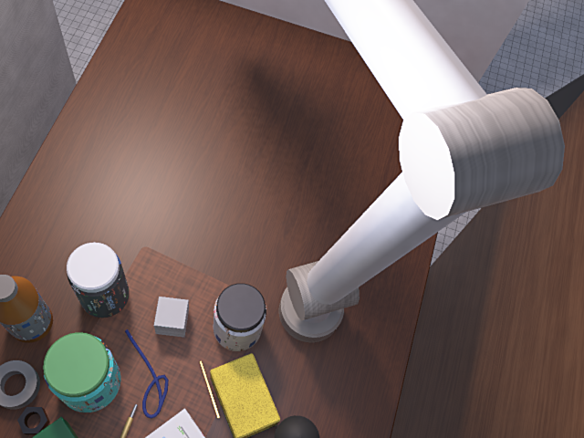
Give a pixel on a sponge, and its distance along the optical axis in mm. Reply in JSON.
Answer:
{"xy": [244, 397], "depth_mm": 836}

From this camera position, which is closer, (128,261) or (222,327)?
(222,327)

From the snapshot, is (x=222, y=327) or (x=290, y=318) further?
(x=290, y=318)

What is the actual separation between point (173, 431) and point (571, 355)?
512 millimetres

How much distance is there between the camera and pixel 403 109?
43.3 centimetres

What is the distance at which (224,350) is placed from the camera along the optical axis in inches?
35.34

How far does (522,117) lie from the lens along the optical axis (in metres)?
0.388

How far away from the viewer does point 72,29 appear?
218.9cm

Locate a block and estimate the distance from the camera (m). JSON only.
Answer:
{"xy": [172, 317], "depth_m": 0.865}

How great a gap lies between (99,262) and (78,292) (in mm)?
46

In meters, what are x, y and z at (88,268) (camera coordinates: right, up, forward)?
(-0.253, -0.062, 0.800)

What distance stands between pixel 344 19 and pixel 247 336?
46.7cm

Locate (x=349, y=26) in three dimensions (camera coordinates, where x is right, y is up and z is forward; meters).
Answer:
(0.041, 0.141, 0.477)

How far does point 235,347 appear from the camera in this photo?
87.4 cm

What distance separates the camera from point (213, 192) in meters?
1.000

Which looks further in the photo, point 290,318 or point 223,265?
point 223,265

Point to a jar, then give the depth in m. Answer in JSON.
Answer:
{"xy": [98, 279], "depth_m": 0.796}

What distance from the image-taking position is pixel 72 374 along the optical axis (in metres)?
0.753

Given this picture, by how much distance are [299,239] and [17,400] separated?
44.5 cm

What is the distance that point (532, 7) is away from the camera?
2.486m
